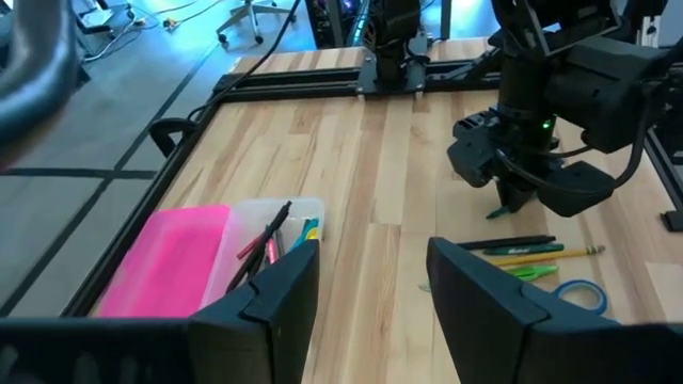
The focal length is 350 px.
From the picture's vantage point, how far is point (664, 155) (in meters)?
0.460

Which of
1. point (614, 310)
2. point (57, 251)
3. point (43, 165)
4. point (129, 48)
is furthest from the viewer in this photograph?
point (129, 48)

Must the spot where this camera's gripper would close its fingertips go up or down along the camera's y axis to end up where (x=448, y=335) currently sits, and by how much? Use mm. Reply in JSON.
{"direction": "down", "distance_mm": 18}

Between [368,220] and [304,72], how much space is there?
409 millimetres

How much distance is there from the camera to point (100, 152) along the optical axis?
2318mm

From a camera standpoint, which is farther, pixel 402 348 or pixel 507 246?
pixel 507 246

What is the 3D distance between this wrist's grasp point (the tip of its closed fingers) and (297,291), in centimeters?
3.9

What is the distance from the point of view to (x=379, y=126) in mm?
603

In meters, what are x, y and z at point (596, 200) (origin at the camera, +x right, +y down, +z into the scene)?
(0.245, 0.004, 0.332)

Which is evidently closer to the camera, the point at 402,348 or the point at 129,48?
the point at 402,348

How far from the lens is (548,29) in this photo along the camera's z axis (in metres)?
0.294

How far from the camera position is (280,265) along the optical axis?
84 mm

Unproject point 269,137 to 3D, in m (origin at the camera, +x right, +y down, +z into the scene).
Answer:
(-0.138, -0.108, 0.640)

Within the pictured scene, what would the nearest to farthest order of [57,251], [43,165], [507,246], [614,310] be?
[614,310] → [507,246] → [57,251] → [43,165]

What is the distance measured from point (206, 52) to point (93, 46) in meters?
1.436

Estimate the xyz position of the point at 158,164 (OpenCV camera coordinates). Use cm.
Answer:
(-113.8, -18.8, 211.1)

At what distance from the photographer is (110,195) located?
1997 mm

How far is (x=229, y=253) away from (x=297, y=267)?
1.328 ft

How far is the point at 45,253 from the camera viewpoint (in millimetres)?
1790

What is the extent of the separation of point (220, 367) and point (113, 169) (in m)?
2.574

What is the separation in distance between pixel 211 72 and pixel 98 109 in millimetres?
935

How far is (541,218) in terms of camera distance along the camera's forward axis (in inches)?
17.01

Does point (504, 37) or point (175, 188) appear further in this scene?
point (175, 188)

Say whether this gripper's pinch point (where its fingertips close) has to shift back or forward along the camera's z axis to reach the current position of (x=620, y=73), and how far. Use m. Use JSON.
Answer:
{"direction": "forward", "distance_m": 0.144}

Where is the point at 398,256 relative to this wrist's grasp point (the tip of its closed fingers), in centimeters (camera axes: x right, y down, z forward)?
(5.8, 5.7, 32.4)

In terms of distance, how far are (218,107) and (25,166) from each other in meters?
2.516

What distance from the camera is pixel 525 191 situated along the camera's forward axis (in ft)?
1.315
